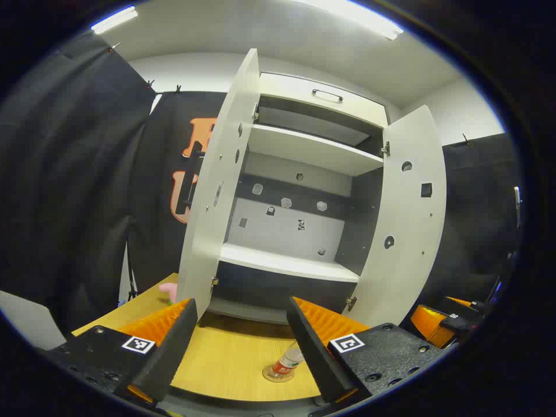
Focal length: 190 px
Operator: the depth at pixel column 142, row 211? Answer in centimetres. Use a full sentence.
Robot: Pixel column 142, row 211 has a depth from the camera of 78.3 centimetres.
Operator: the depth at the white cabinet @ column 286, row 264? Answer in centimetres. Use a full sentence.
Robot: The white cabinet @ column 286, row 264 has a depth from the camera of 56.9 centimetres.
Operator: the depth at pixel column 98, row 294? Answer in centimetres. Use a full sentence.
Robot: Pixel column 98, row 294 has a depth from the camera of 48.8 centimetres.
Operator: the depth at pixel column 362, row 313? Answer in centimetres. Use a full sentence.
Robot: Pixel column 362, row 313 has a depth from the camera of 41.8 centimetres.
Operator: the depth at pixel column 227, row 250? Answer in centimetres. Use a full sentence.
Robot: Pixel column 227, row 250 has a depth from the camera of 56.6 centimetres.
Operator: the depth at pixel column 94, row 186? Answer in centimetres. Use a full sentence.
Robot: Pixel column 94, row 186 has a depth from the camera of 51.6 centimetres.
